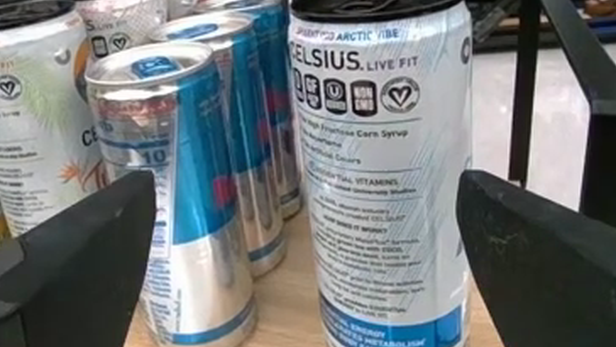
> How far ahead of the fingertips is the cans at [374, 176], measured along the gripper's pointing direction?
2.1 in
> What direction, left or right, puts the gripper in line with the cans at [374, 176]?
Right
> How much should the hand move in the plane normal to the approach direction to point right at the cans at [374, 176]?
Right 1.1 in, then down 1.0 in
